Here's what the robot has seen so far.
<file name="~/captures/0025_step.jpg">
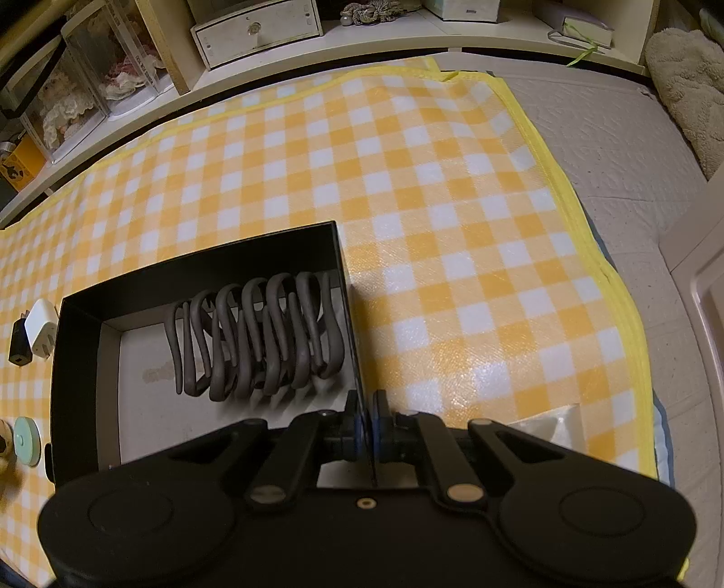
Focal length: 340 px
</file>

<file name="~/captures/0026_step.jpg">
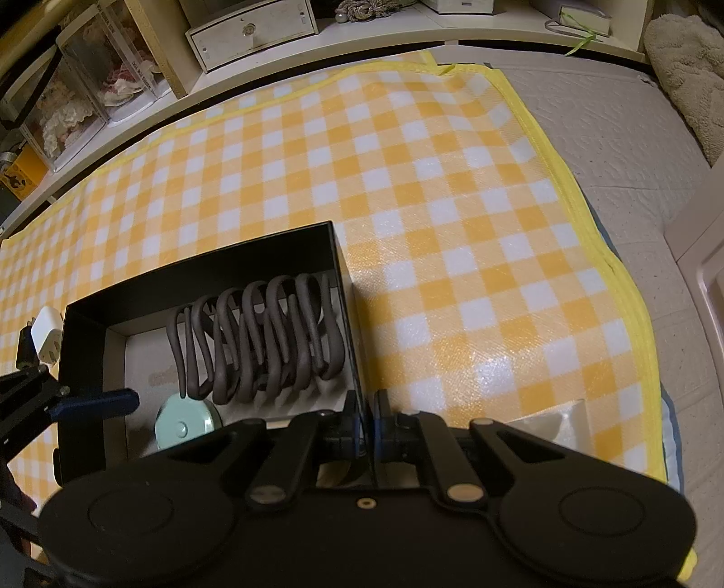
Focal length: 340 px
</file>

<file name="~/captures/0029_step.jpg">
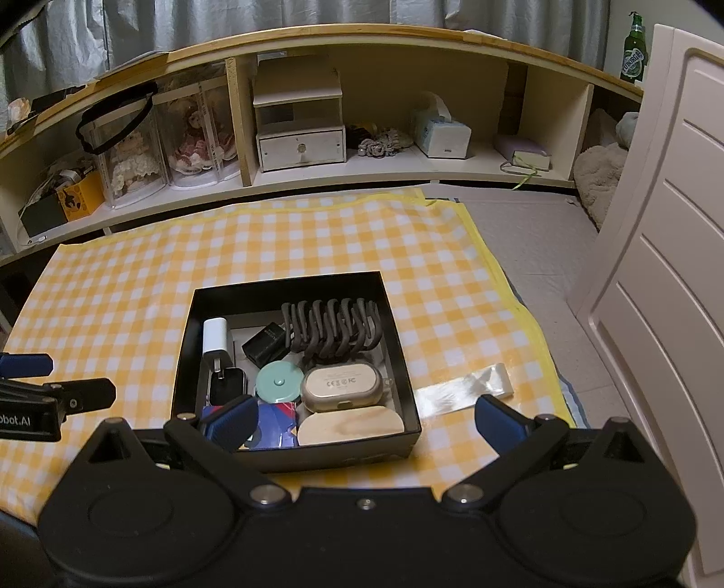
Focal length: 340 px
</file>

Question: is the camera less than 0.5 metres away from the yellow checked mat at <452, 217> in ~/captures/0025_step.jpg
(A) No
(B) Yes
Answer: (B) Yes

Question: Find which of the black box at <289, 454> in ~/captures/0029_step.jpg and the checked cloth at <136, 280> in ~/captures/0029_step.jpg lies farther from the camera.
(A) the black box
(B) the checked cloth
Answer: (B) the checked cloth

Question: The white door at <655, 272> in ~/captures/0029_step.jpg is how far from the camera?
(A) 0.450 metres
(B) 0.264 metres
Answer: (B) 0.264 metres

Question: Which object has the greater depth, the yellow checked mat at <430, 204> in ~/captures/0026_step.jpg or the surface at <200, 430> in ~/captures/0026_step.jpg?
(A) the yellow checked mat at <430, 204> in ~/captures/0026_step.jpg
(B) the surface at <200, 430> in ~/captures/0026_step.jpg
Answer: (A) the yellow checked mat at <430, 204> in ~/captures/0026_step.jpg

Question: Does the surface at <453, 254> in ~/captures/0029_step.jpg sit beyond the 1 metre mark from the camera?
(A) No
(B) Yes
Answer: (A) No

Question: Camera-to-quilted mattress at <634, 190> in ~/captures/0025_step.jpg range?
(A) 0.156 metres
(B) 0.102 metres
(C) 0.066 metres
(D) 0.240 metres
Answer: (D) 0.240 metres

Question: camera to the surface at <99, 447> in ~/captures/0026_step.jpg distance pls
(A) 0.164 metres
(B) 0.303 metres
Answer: (A) 0.164 metres

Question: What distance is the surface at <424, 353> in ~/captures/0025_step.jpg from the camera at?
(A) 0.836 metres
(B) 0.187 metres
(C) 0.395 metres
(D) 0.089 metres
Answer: (B) 0.187 metres

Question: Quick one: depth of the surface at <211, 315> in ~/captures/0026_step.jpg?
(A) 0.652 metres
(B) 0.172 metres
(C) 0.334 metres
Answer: (B) 0.172 metres

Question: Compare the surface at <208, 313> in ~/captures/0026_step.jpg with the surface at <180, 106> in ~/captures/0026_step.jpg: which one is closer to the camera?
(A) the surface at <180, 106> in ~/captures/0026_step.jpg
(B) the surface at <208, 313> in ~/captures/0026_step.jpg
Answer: (B) the surface at <208, 313> in ~/captures/0026_step.jpg

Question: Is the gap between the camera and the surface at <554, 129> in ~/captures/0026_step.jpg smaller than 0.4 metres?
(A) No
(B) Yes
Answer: (B) Yes

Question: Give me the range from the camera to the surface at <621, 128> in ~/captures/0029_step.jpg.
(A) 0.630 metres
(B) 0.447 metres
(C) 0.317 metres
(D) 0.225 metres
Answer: (B) 0.447 metres

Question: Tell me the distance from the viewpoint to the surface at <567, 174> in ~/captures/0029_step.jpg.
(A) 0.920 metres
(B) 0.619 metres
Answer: (B) 0.619 metres

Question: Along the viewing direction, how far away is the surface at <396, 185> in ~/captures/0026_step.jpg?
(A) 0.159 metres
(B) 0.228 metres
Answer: (B) 0.228 metres

